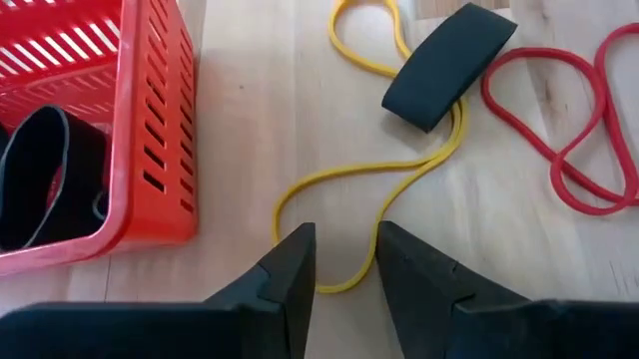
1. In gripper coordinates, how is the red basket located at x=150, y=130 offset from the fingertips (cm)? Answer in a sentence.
Head 5.5 cm to the left, 3.9 cm up and 1.2 cm back.
